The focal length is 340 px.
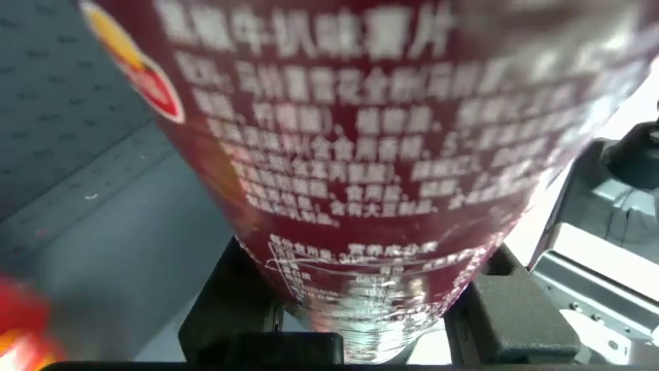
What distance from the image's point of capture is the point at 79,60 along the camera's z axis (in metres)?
0.29

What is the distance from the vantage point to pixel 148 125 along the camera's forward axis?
0.38m

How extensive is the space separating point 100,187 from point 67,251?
7.3 centimetres

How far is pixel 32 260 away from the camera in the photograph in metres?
0.34

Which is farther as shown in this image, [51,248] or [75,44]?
[51,248]

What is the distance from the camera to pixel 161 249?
0.35m

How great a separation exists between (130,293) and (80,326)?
4.6 centimetres

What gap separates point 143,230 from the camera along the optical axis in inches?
14.20

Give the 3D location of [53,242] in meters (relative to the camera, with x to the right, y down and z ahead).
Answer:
(-0.290, 0.053, 0.350)

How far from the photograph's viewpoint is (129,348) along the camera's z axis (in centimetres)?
29.6

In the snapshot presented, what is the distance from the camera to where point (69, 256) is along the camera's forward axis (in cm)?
34.3

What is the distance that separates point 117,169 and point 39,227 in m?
0.09

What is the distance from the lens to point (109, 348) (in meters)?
0.30

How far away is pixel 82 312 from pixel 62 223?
10.1cm

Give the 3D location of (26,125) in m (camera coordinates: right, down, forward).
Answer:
(-0.255, -0.055, 0.280)

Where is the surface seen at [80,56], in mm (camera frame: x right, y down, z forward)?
(-214, -115, 287)

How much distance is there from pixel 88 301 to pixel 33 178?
0.12m

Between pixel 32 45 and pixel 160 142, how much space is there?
15.6 centimetres

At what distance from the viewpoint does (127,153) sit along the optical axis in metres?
0.37

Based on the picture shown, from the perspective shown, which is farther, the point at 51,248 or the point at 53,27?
the point at 51,248
